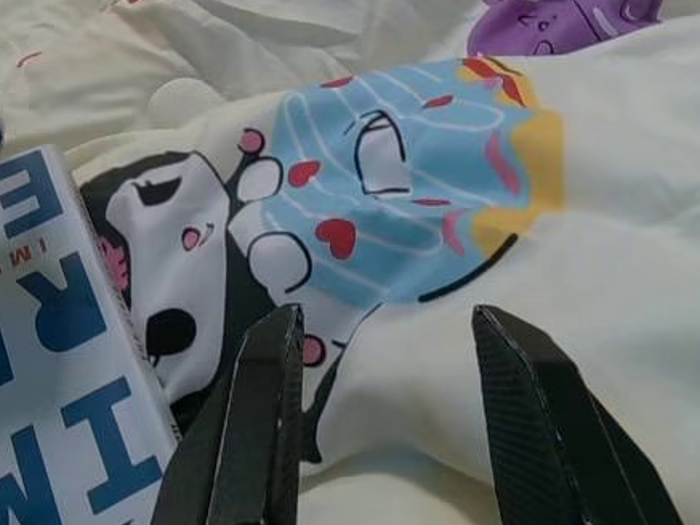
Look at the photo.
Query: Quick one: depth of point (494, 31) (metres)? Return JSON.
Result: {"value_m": 0.303}
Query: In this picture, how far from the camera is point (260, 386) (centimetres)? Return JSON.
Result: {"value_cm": 8.4}
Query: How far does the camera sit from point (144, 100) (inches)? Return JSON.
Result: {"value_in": 11.8}
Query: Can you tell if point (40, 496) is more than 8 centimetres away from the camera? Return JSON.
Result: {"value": true}
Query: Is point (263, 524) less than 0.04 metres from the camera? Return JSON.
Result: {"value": false}
